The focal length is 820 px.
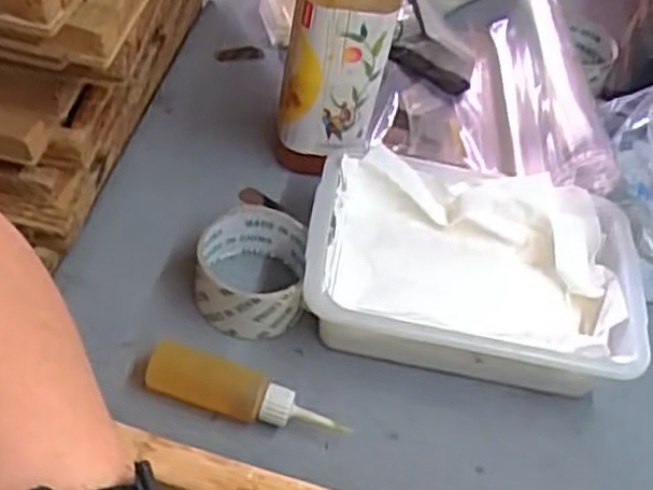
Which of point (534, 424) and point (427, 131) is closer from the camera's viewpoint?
point (534, 424)

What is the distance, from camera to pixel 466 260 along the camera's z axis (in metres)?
0.627

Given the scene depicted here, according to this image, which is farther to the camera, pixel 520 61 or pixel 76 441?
pixel 520 61

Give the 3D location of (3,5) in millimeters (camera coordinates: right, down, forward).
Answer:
(-163, -121, 412)

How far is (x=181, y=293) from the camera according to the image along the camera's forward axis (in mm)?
608

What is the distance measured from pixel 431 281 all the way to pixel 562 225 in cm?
12.4

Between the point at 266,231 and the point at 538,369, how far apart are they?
0.718 ft

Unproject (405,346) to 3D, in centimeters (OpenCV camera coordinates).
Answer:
(5.3, 6.9, 56.2)

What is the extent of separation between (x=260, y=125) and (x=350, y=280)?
0.208 metres

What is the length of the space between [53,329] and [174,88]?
53.1 cm

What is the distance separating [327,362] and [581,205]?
23.7 cm

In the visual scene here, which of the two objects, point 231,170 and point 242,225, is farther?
point 231,170

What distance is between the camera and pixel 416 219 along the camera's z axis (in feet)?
2.095

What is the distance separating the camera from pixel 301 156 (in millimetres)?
697

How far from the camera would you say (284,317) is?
58.2 centimetres

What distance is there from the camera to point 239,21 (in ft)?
2.815

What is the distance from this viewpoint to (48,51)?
0.458 m

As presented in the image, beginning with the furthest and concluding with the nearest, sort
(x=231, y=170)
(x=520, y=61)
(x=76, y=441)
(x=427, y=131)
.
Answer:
(x=520, y=61)
(x=427, y=131)
(x=231, y=170)
(x=76, y=441)

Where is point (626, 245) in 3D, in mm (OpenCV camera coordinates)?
(231, 0, 638)

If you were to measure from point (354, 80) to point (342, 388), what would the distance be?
23.7 centimetres

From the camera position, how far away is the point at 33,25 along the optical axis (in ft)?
1.378

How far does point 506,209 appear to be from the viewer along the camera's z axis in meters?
0.638

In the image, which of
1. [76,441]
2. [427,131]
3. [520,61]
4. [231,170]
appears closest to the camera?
[76,441]
